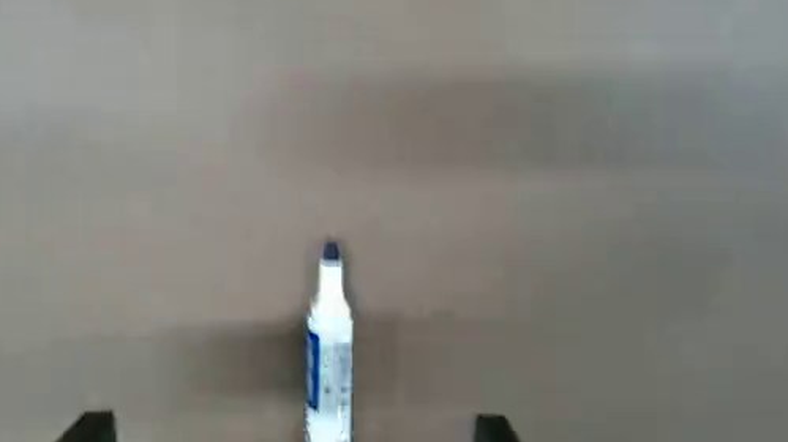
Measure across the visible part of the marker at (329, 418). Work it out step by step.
Real size ≈ 1.6 cm
Edge pixels: (305, 418), (351, 418)
Size in pixels = 351 - 305 = 46 px
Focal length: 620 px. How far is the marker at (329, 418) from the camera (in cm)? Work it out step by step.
Depth = focal length × real size / size in pixels = 620 × 1.6 / 46 = 21.6 cm
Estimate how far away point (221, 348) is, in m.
0.220
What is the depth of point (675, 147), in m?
0.203
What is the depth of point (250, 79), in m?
0.202
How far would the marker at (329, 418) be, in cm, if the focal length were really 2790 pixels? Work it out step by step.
Depth = focal length × real size / size in pixels = 2790 × 1.6 / 46 = 97.0 cm
